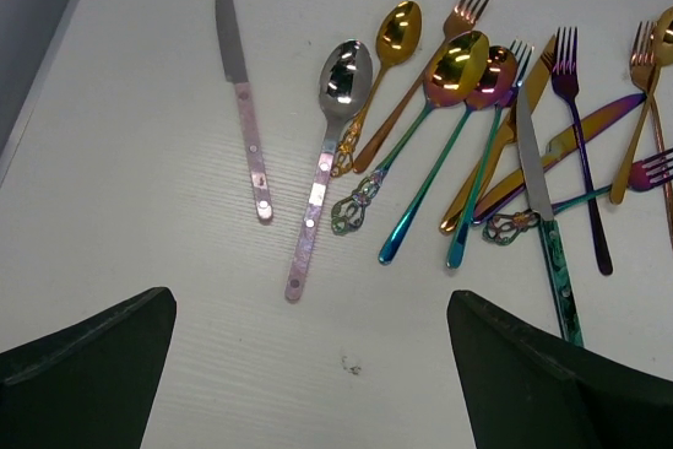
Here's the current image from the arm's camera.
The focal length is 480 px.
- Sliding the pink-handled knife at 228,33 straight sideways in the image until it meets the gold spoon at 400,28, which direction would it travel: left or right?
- Right
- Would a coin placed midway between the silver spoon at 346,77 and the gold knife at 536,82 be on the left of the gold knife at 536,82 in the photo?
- Yes
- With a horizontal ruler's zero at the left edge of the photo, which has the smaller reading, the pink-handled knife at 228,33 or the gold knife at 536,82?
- The pink-handled knife
